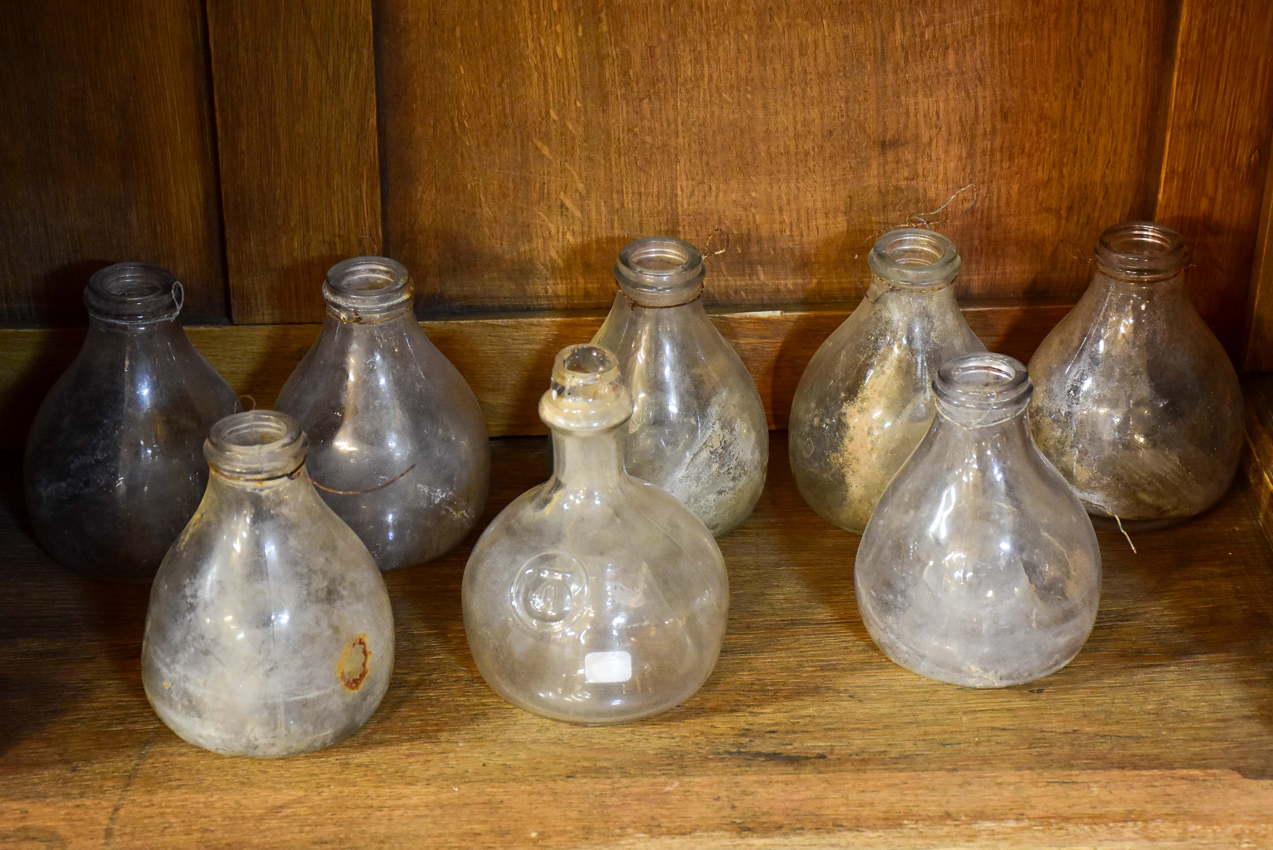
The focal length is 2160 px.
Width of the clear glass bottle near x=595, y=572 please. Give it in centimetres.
11.9 cm.
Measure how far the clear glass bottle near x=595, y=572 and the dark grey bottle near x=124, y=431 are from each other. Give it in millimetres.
260 mm.
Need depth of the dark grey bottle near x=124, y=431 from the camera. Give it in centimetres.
108.0 cm.
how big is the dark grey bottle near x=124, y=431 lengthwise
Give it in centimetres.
15.9 cm.
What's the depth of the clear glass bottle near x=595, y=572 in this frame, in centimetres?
99.5 cm.
